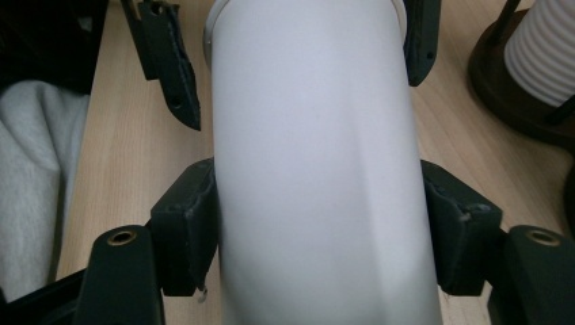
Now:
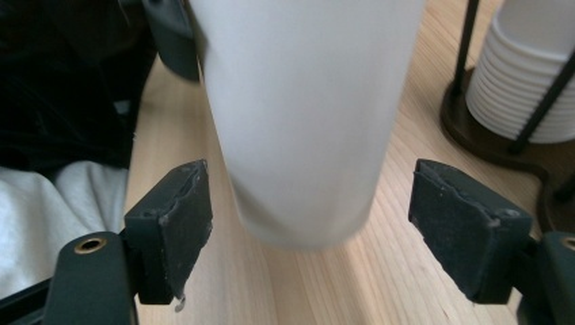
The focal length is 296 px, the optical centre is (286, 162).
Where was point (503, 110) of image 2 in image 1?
[555, 68]
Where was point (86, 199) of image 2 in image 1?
[35, 127]
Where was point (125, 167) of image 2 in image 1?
[87, 93]
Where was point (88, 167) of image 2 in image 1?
[40, 88]
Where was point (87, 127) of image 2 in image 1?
[34, 38]
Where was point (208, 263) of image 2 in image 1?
hidden
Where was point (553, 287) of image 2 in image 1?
on the gripper
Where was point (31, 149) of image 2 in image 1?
out of view
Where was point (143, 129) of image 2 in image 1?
[107, 48]
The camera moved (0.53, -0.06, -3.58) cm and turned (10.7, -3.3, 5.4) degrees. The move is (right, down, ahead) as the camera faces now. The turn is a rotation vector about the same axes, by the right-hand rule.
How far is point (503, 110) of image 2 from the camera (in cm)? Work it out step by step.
Same point in image 1: (555, 68)
Lens distortion: small
With the camera's turn undone = (555, 68) rotated by (-10.7, 3.3, -5.4) degrees = (566, 97)
Disparity in x = 566 - 503 = 63 px
Pixels from centre = 566 - 286 = 280 px
Depth = (focal length * move right - pixels from centre * move ahead) / disparity = (296 * 0.53 - 280 * (-3.58)) / 63 = (156.88 - (-1002.4)) / 63 = 1159.28 / 63 = 18.4 cm
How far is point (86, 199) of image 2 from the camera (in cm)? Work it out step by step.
Same point in image 1: (35, 127)
Lens distortion: small
With the camera's turn undone = (35, 127) rotated by (-10.7, 3.3, -5.4) degrees = (63, 205)
Disparity in x = 63 - 86 = -23 px
Pixels from centre = 63 - 286 = -223 px
Depth = (focal length * move right - pixels from centre * move ahead) / disparity = (296 * 0.53 - (-223) * (-3.58)) / (-23) = (156.88 - 798.34) / (-23) = -641.46 / (-23) = 27.9 cm
